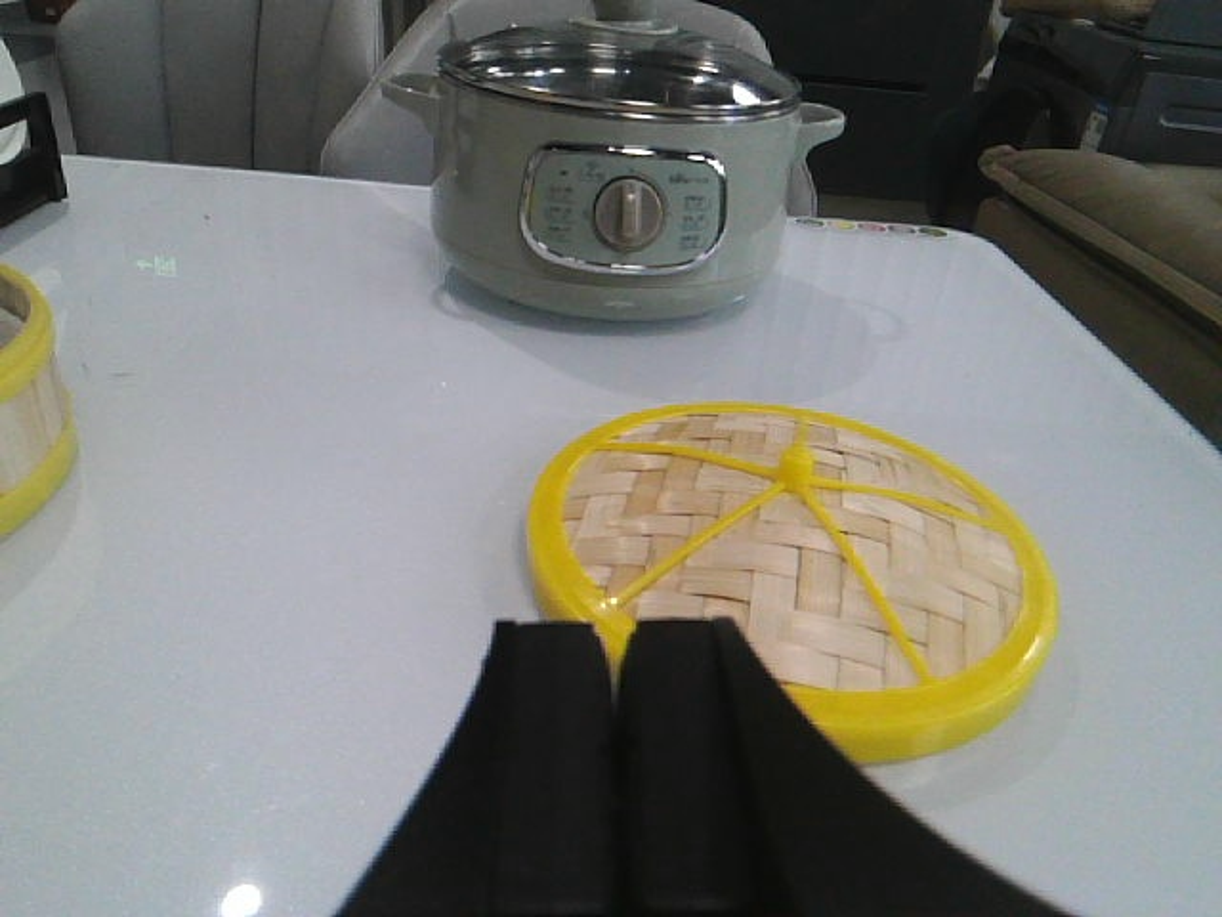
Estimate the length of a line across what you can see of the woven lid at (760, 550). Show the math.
True size: about 21.4 cm
Edges: (551, 463), (1041, 667)
Size in the image = sqrt((1041 - 551)^2 + (667 - 463)^2) = 531 px
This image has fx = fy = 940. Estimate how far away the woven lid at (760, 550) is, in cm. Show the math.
Distance = focal length * true size / size in the image = 940 * 21.4 / 531 = 37.9 cm
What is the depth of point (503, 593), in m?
0.38
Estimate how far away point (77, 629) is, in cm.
34.3
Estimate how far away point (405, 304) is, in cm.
62.3
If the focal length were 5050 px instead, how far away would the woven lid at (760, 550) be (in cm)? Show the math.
Distance = focal length * true size / size in the image = 5050 * 21.4 / 531 = 203.5 cm
